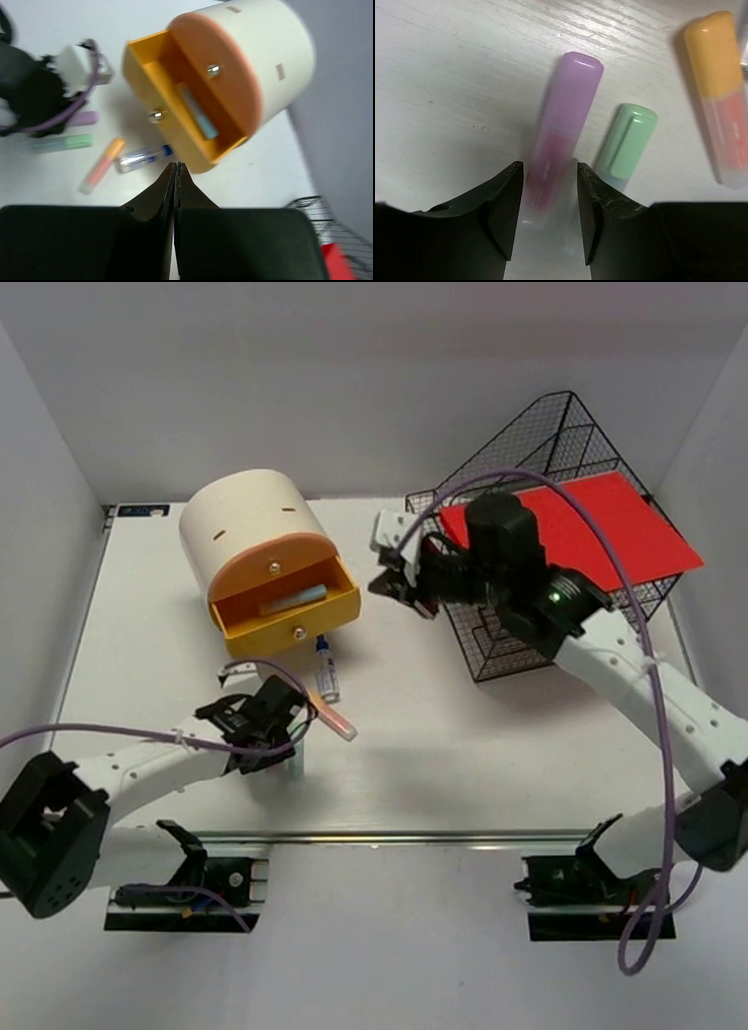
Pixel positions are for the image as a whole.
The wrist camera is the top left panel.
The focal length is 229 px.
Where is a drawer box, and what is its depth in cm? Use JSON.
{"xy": [256, 53], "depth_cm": 30.2}
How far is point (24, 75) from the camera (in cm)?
19.9
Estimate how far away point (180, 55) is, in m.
0.435
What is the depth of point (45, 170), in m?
0.397
